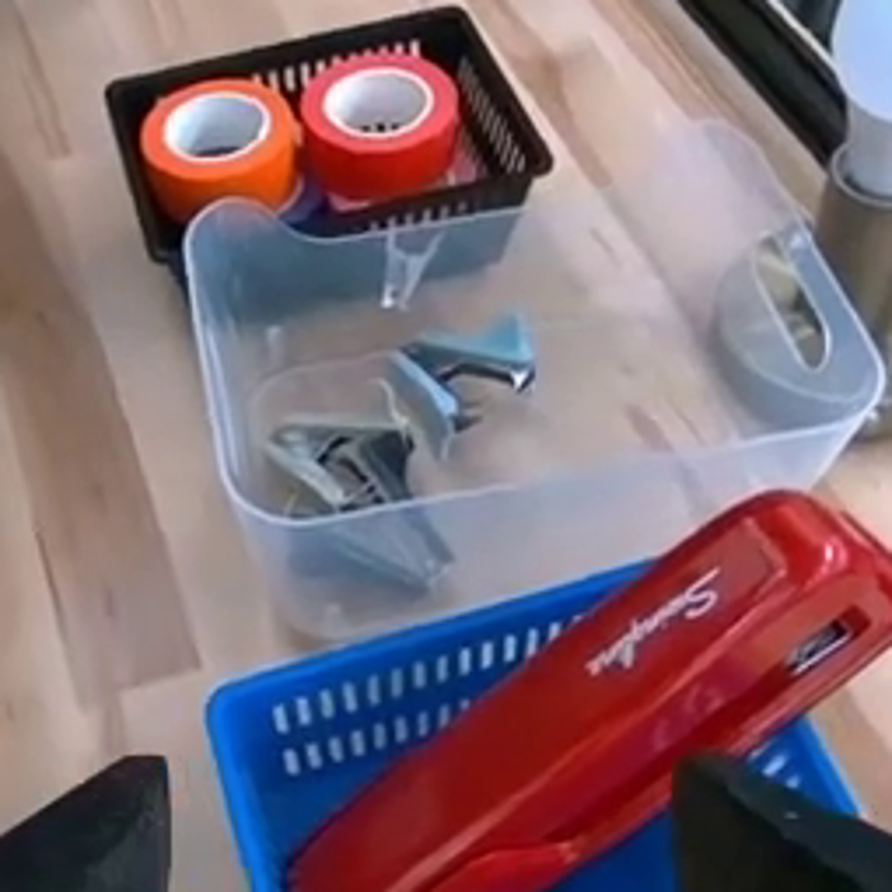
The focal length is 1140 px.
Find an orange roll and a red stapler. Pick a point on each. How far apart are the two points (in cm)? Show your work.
Orange roll: at (218, 141), depth ≈ 46.9 cm
Red stapler: at (771, 606), depth ≈ 24.1 cm
Gap in the image plane ≈ 23.6 cm
Depth gap = 46.9 - 24.1 = 22.8 cm
Total distance = √(gap in the image plane² + depth gap²) = √(23.6² + 22.8²) = 32.8 cm
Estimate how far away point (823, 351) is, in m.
0.387
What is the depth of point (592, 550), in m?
0.364
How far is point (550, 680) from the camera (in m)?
0.265
